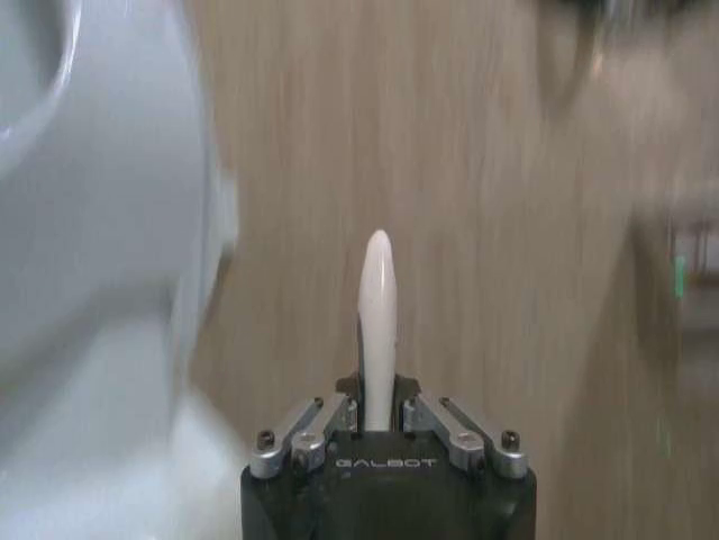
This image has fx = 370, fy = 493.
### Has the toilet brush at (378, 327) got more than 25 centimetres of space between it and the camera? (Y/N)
N

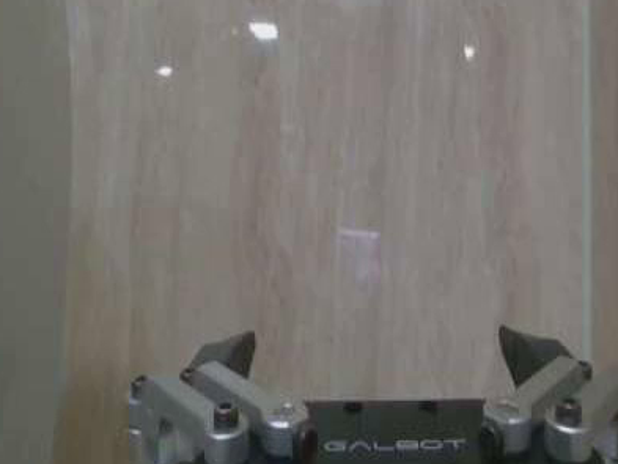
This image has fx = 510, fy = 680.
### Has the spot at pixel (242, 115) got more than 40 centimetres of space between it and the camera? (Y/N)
Y

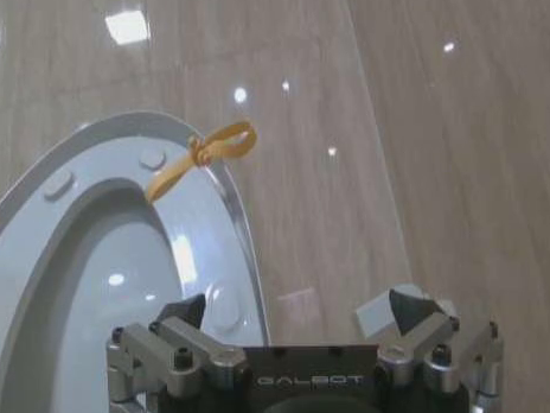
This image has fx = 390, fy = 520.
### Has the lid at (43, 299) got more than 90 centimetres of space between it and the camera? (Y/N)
N

